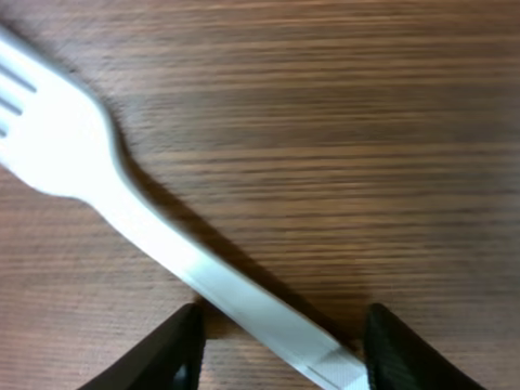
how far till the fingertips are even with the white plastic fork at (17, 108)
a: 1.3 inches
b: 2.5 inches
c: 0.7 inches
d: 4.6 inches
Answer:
c
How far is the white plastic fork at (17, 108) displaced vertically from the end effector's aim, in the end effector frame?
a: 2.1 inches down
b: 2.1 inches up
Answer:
b
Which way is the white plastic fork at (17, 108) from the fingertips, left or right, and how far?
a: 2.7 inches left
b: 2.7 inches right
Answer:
a
